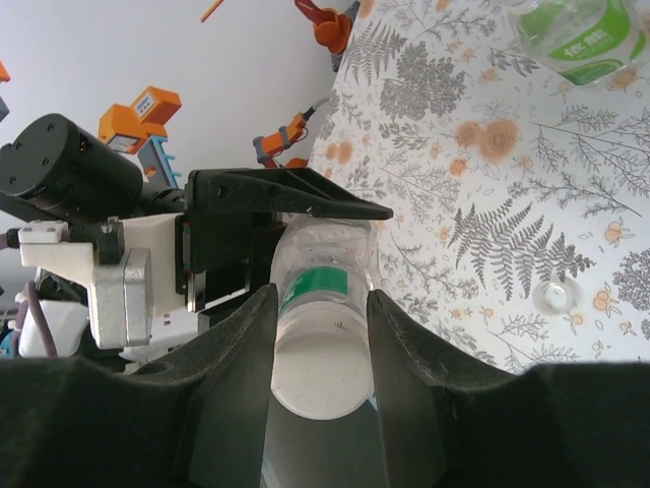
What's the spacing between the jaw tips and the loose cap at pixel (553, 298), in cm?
31.4

